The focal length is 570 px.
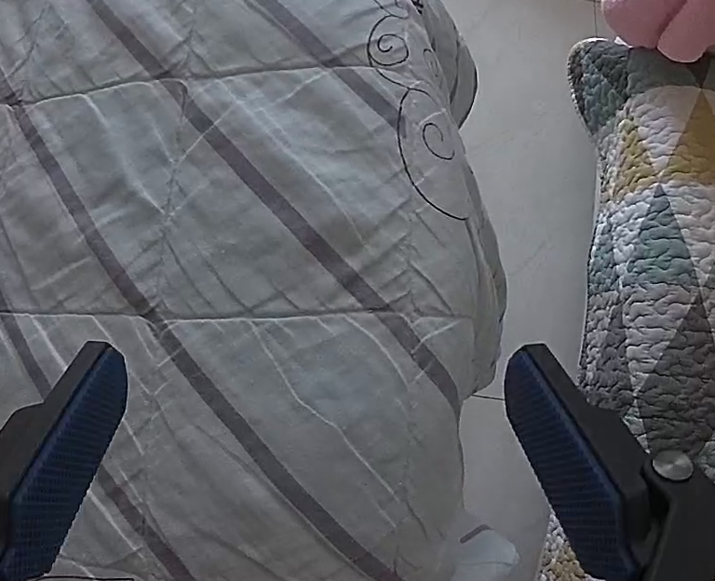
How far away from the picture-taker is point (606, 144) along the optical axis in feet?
2.31

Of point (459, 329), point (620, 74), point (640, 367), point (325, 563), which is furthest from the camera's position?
point (620, 74)

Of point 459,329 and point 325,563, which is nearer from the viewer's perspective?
point 325,563

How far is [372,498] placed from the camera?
0.679 ft

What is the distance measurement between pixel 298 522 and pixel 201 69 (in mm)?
198

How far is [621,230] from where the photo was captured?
61.7 centimetres

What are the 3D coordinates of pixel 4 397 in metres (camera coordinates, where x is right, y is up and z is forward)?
(-0.157, -0.054, 0.222)

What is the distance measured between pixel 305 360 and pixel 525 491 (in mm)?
711

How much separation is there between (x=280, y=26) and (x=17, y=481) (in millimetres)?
224

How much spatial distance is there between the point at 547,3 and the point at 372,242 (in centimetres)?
104.0

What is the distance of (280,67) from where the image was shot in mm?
237

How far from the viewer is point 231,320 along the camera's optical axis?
0.22 meters

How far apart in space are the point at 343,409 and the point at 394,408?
1.9 cm

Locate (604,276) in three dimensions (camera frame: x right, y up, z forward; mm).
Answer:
(292, 9, 637)

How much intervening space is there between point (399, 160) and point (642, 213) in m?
0.47

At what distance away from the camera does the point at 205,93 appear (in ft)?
0.78

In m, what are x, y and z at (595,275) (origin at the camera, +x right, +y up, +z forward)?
(0.291, 0.011, 0.663)

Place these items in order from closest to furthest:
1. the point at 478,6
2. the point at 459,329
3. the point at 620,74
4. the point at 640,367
the point at 459,329, the point at 640,367, the point at 620,74, the point at 478,6

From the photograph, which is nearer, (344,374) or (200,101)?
(344,374)

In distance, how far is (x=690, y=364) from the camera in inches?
20.75

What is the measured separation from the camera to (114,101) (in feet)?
0.80

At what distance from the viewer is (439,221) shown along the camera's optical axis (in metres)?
0.23
